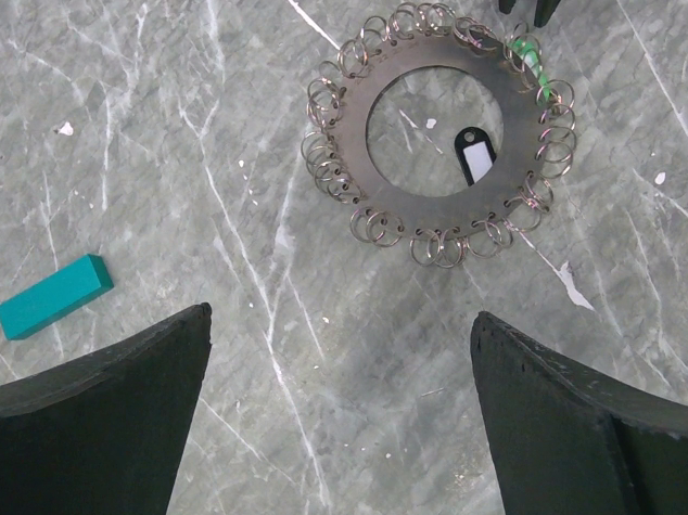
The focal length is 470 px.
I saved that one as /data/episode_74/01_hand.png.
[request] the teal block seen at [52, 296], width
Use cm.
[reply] To grasp the teal block seen at [52, 296], the gripper must open about 2.9cm.
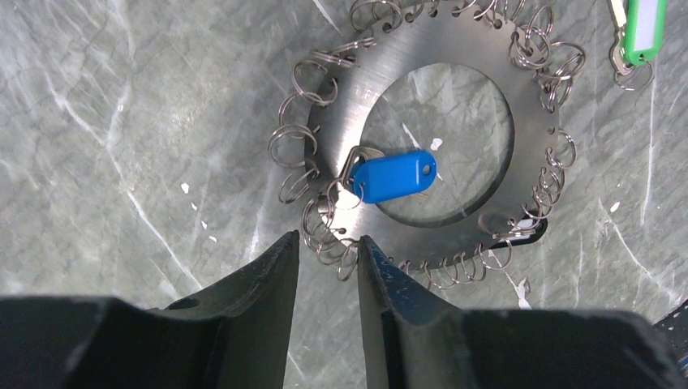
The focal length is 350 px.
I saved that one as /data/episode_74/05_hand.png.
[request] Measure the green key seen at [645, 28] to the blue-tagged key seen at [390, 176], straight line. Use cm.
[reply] Taking depth into account, the green key seen at [645, 28] and the blue-tagged key seen at [390, 176] are 16.1cm apart.
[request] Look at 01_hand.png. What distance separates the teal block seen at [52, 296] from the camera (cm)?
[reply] Relative to the camera, the teal block seen at [52, 296] sits at a depth of 30.9cm.
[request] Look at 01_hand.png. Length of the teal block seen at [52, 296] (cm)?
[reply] The longest visible dimension of the teal block seen at [52, 296] is 8.1cm.
